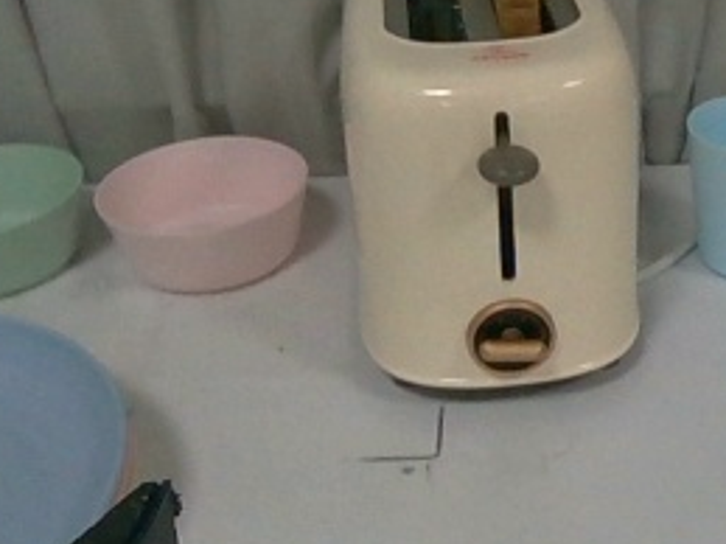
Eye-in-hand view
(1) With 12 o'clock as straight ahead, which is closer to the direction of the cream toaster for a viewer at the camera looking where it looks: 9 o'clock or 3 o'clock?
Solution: 3 o'clock.
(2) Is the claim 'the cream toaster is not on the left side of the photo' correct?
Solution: Yes.
